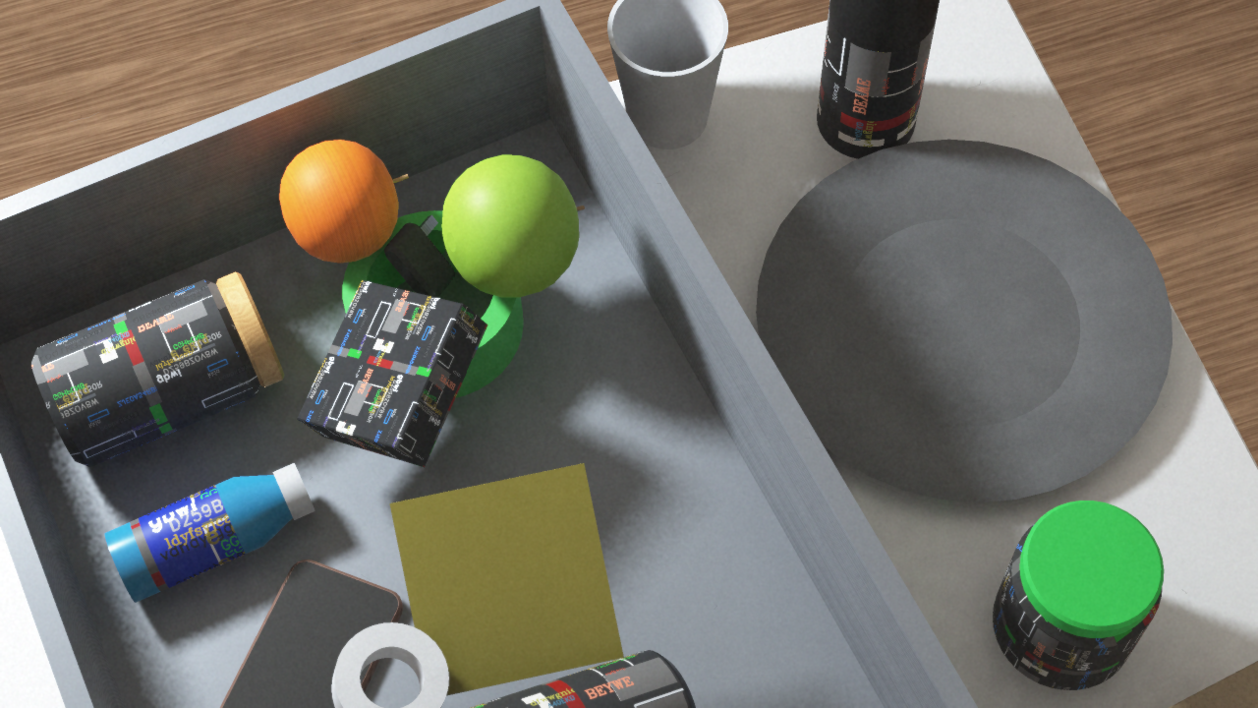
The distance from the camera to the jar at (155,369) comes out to 109.3 cm.
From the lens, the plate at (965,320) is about 117.6 cm away.
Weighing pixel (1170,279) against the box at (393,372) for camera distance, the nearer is the box at (393,372).
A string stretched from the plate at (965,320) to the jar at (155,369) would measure 47.8 cm.
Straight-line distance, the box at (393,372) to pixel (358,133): 17.9 cm.
